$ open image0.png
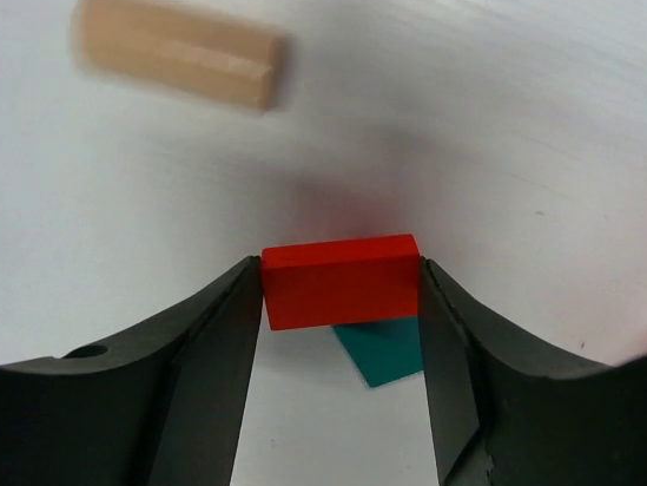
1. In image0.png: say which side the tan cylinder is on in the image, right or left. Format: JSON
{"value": "left"}
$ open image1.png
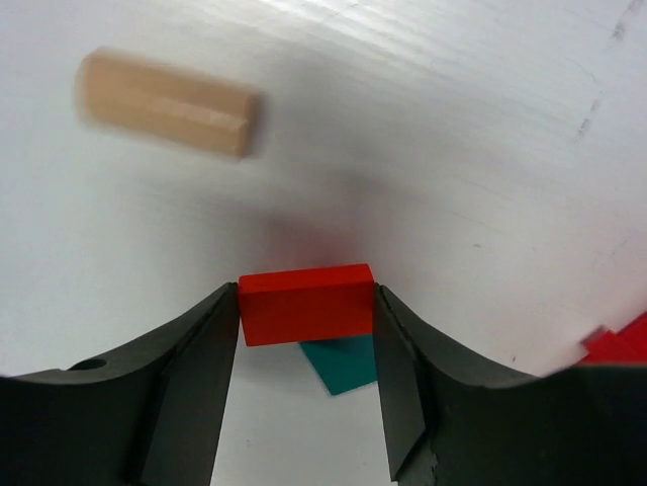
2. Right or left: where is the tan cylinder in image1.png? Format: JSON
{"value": "left"}
